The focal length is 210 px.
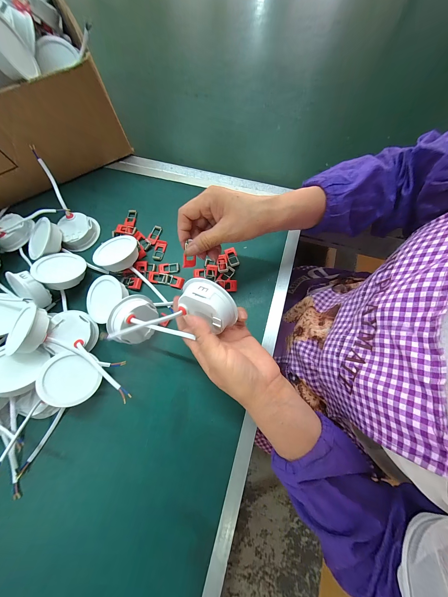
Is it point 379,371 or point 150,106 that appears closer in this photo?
point 379,371

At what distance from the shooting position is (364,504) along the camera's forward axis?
202mm

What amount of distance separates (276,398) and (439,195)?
28.9 cm

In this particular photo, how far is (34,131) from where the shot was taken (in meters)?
0.33

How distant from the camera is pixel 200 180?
16.63 inches

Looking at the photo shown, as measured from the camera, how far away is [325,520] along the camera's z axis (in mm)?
205

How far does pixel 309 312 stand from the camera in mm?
369

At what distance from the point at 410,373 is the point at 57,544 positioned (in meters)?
0.46

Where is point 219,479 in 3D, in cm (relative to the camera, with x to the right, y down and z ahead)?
(-0.6, 23.3, 27.4)

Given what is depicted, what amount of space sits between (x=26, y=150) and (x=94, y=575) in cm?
61.8

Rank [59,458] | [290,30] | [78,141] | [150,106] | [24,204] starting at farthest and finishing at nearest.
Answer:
[290,30] > [150,106] > [24,204] > [78,141] > [59,458]

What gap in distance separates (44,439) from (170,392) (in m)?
0.18

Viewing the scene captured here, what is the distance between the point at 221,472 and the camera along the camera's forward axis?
0.28 m

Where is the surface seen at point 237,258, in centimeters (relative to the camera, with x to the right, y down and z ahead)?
(2.3, -6.8, 36.6)

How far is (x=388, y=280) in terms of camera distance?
0.24 metres

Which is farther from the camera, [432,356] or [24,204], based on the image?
[24,204]

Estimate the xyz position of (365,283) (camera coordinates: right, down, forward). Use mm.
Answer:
(176, -18, 271)

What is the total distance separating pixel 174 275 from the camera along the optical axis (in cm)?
36.2

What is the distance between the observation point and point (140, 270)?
36.3 centimetres

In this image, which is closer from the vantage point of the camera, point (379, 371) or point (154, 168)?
point (379, 371)

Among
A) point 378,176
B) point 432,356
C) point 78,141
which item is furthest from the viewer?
point 78,141

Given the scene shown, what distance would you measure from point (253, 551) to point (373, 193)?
50.59 inches

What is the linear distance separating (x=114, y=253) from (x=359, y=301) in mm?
357
